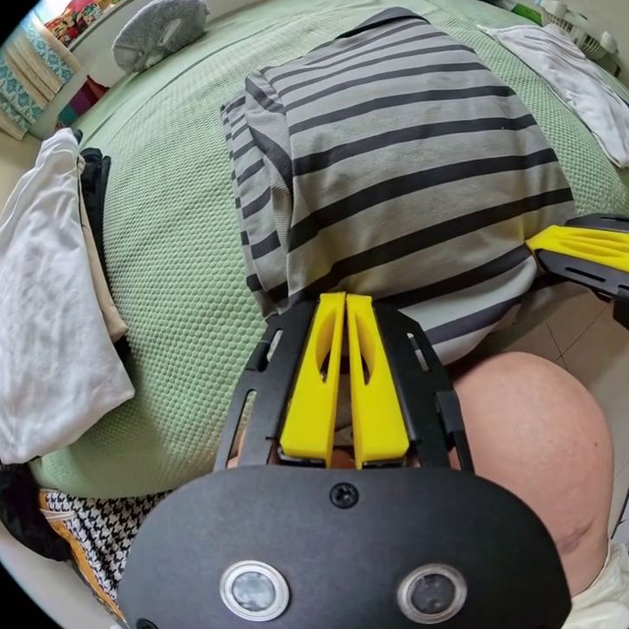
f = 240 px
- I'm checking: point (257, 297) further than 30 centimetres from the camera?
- No.
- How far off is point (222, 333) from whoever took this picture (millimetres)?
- 195 millimetres.
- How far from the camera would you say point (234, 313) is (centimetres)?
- 19.3 centimetres.
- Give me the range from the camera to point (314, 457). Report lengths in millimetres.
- 63 millimetres.
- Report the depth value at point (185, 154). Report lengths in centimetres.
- 24.5 centimetres.
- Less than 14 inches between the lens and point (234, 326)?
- Yes.
